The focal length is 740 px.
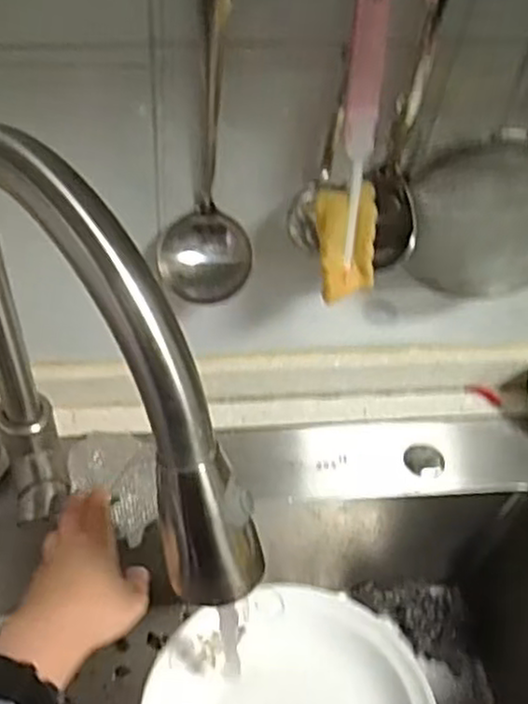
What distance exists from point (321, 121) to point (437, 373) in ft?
0.991

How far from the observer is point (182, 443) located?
0.329 meters

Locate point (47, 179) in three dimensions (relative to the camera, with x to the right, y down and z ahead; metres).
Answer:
(-0.090, -0.070, 0.308)

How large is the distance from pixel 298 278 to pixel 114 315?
14.75 inches

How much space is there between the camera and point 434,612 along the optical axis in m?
0.763

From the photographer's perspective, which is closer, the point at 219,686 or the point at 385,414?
the point at 219,686

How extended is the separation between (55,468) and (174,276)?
0.181m

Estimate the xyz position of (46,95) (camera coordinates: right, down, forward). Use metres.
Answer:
(-0.175, -0.201, 0.597)

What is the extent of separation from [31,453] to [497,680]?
50.6 centimetres

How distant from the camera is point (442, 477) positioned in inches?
27.05

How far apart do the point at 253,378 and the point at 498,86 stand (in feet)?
1.051

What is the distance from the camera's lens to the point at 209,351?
67.7 cm

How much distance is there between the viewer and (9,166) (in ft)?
1.021

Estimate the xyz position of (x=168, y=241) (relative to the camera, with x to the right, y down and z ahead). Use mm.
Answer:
(-72, -80, 552)

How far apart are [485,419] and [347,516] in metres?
0.165

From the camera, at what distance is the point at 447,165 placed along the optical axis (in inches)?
21.30

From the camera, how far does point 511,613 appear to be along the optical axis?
0.703 meters

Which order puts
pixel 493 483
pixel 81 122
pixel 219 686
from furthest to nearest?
pixel 493 483, pixel 81 122, pixel 219 686

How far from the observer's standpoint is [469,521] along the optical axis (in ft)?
2.465

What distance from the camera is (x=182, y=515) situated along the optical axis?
0.350 metres

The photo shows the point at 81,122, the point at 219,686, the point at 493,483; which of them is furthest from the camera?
the point at 493,483
